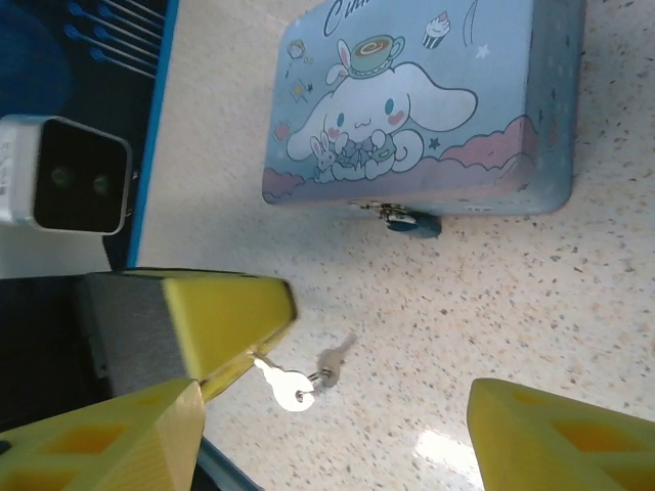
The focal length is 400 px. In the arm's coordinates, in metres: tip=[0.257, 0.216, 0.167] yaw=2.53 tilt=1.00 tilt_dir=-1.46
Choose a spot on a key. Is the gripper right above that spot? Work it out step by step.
Key: pixel (289, 389)
Going straight down, the gripper lands at: (560, 365)
Offset right in the image ≈ -0.046 m
Offset up in the image ≈ -0.004 m
Image right, in the arm's axes = (cos(yaw), sin(yaw)) = (cos(2.53), sin(2.53)) = (-0.819, 0.574)
Image up, in the arm's axes = (-sin(yaw), cos(yaw)) = (-0.574, -0.819)
Move = offset right × image right + offset up × image up = -0.046 × (-0.819, 0.574) + (-0.004) × (-0.574, -0.819) = (0.040, -0.023) m
Target = tip + move = (0.257, 0.216) + (0.040, -0.023) = (0.297, 0.193) m
Distance to move = √(0.040² + (-0.023)²) = 0.046 m
Lined up (within 0.02 m)? 0.046 ≥ 0.02, so no
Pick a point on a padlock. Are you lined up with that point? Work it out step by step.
Padlock: pixel (415, 221)
Going straight down, the gripper lands at: (560, 365)
Offset right in the image ≈ -0.060 m
Offset up in the image ≈ 0.082 m
Image right, in the arm's axes = (cos(yaw), sin(yaw)) = (cos(2.53), sin(2.53)) = (-0.819, 0.574)
Image up, in the arm's axes = (-sin(yaw), cos(yaw)) = (-0.574, -0.819)
Move = offset right × image right + offset up × image up = -0.060 × (-0.819, 0.574) + 0.082 × (-0.574, -0.819) = (0.002, -0.102) m
Target = tip + move = (0.257, 0.216) + (0.002, -0.102) = (0.259, 0.114) m
Distance to move = √(0.002² + (-0.102)²) = 0.102 m
Lined up (within 0.02 m)? 0.102 ≥ 0.02, so no
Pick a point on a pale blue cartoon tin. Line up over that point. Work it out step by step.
Pale blue cartoon tin: pixel (409, 102)
Going straight down, the gripper lands at: (560, 365)
Offset right in the image ≈ -0.028 m
Offset up in the image ≈ 0.125 m
Image right, in the arm's axes = (cos(yaw), sin(yaw)) = (cos(2.53), sin(2.53)) = (-0.819, 0.574)
Image up, in the arm's axes = (-sin(yaw), cos(yaw)) = (-0.574, -0.819)
Move = offset right × image right + offset up × image up = -0.028 × (-0.819, 0.574) + 0.125 × (-0.574, -0.819) = (-0.049, -0.118) m
Target = tip + move = (0.257, 0.216) + (-0.049, -0.118) = (0.208, 0.098) m
Distance to move = √((-0.049)² + (-0.118)²) = 0.128 m
Lined up before the move (within 0.02 m)? 0.128 ≥ 0.02, so no
